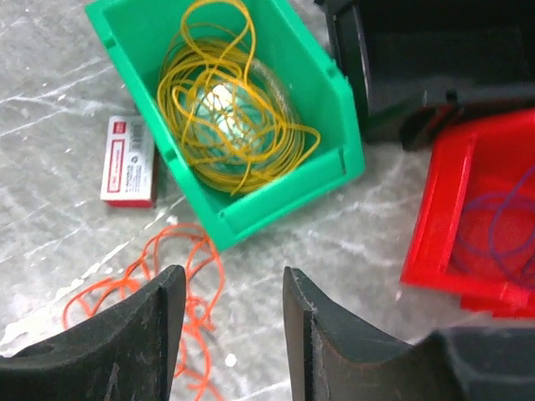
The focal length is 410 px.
Relative to the gripper, the small red-and-white box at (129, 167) is on the left.
The left/right gap between the gripper fingers and the black bin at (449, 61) measures 0.173 m right.
Looking down the gripper's axis, the fingertips are behind the black bin by 0.245 m.
